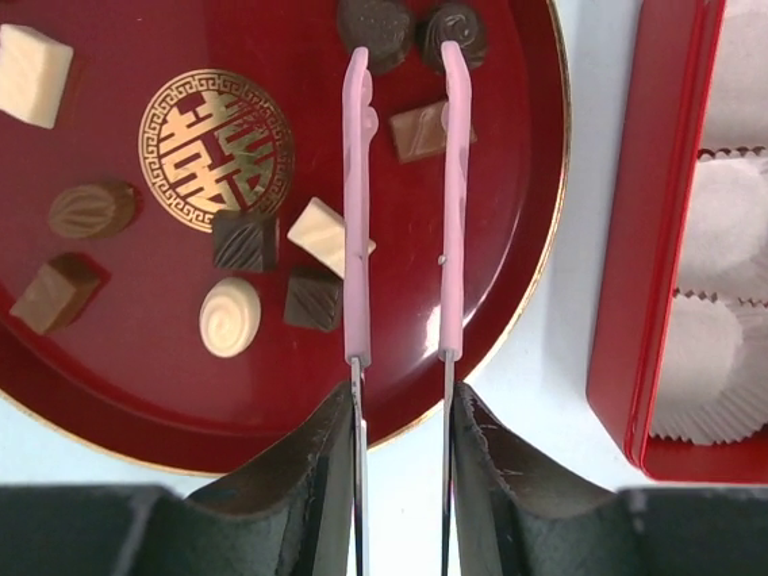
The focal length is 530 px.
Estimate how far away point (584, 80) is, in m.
0.229
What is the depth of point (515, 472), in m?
0.083
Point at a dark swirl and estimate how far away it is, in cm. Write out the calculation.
Location: (452, 20)
Edges: (418, 40), (484, 32)
Span in pixels = √((484 − 418)² + (40 − 32)²) = 66 px
Actual span ≈ 2.7 cm
Depth = focal length × actual span / span in pixels = 530 × 2.7 / 66 = 21.7 cm
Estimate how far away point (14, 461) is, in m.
0.290
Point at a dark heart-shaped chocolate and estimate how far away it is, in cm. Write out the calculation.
Location: (380, 26)
Edges: (341, 37), (413, 37)
Span in pixels = 413 − 341 = 72 px
Actual span ≈ 2.9 cm
Depth = focal length × actual span / span in pixels = 530 × 2.9 / 72 = 21.3 cm
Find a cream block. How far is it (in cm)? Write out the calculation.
Location: (31, 64)
Edges: (17, 118), (38, 33)
Span in pixels = √((38 − 17)² + (118 − 33)²) = 88 px
Actual span ≈ 3.5 cm
Depth = focal length × actual span / span in pixels = 530 × 3.5 / 88 = 21.1 cm
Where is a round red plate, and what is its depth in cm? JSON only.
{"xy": [127, 379], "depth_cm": 27.1}
